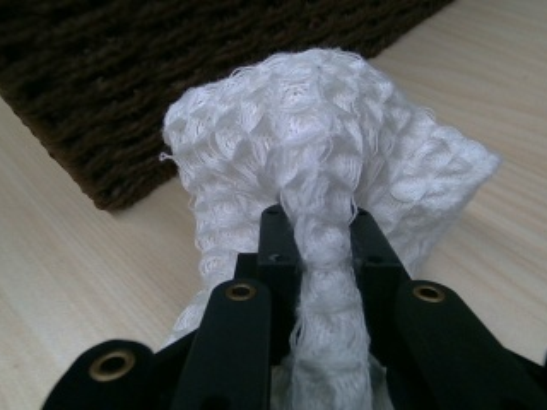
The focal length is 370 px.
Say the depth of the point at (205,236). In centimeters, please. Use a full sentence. From where the picture was taken, the point at (205,236) is about 12.8 cm away.
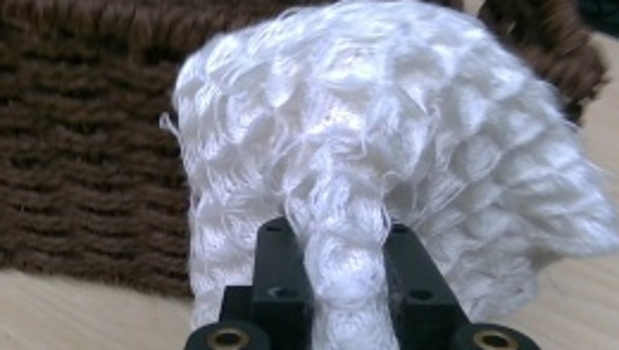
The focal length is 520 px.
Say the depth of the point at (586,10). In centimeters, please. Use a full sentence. From where the picture was taken, the point at (586,10) is about 198.4 cm away.
